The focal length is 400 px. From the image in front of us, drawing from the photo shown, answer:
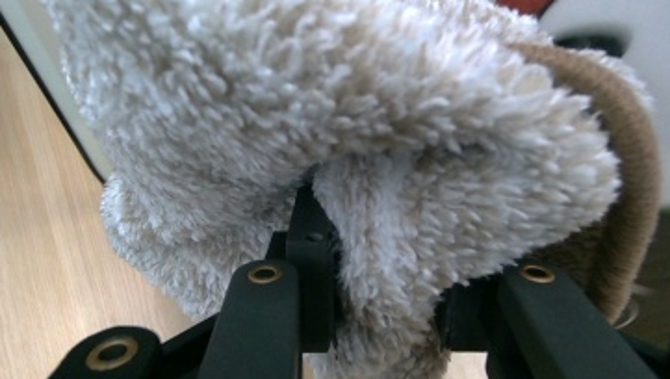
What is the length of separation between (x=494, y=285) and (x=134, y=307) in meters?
0.18

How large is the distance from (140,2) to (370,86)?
0.136 feet

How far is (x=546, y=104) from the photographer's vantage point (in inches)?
2.47

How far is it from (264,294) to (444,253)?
1.27 inches

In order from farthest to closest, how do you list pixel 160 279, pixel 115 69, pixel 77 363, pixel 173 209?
1. pixel 160 279
2. pixel 173 209
3. pixel 115 69
4. pixel 77 363

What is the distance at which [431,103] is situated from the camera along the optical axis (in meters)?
0.06

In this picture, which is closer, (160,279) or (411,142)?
(411,142)

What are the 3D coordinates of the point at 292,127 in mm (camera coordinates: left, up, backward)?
(8, 11, -73)

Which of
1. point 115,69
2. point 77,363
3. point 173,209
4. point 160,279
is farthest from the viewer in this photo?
point 160,279

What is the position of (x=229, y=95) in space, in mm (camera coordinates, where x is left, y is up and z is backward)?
(19, 17, -73)

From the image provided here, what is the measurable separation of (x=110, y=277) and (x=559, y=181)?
208 mm

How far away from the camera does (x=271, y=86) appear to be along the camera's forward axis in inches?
2.75

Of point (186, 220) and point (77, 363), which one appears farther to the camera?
point (186, 220)

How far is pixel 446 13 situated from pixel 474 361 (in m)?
0.15

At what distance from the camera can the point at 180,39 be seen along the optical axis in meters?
0.07

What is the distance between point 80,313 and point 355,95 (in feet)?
0.64

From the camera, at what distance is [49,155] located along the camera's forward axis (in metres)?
0.24

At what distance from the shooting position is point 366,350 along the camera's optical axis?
82 millimetres

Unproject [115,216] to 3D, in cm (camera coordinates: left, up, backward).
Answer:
(6.2, -0.8, -11.5)

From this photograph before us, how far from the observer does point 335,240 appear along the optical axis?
0.08 metres

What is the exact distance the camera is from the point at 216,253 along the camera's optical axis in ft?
0.37

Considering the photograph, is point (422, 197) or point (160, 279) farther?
point (160, 279)

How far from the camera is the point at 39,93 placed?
259 millimetres
